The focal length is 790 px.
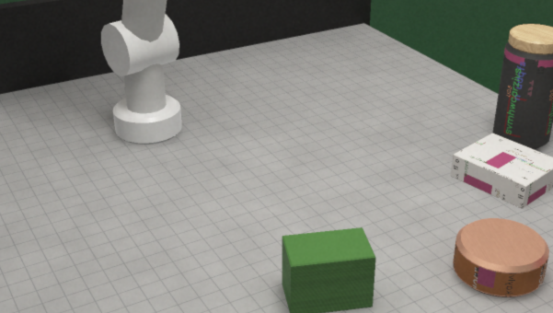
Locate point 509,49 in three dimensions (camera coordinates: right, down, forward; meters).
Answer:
(0.270, -0.125, 0.906)

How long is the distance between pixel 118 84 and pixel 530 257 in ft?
2.126

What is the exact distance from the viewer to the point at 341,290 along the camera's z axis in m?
0.675

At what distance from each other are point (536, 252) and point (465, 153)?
0.655 feet

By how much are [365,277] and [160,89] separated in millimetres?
400

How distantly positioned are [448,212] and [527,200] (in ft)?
0.287

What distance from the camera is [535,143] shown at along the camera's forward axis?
93.2 cm

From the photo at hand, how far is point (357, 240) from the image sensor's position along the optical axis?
684 mm

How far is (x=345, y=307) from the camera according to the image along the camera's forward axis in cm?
68.5

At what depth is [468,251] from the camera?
0.703 meters

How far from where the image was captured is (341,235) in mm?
691

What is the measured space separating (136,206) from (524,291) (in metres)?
0.404

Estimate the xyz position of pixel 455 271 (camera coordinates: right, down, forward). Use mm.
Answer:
(167, 107, 728)

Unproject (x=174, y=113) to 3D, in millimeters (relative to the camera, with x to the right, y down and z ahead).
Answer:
(-123, -52, 963)

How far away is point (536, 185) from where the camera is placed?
0.831 meters

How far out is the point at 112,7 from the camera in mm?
1116

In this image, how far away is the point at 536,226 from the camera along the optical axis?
80.0 centimetres
